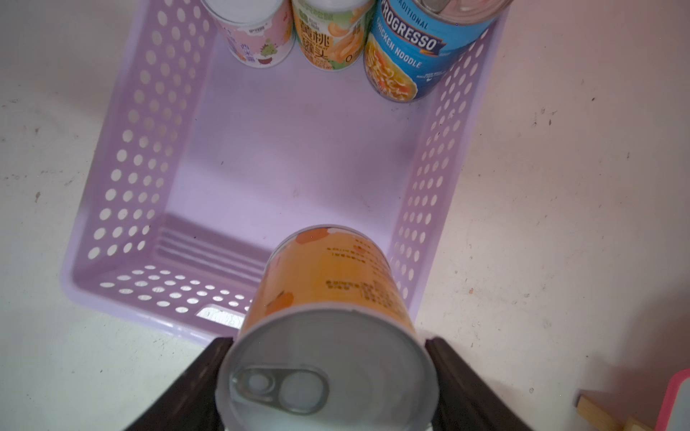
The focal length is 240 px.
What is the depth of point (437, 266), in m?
0.269
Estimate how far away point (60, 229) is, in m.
0.248
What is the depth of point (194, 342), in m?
0.177
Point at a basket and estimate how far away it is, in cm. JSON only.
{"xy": [238, 154], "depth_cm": 25.4}
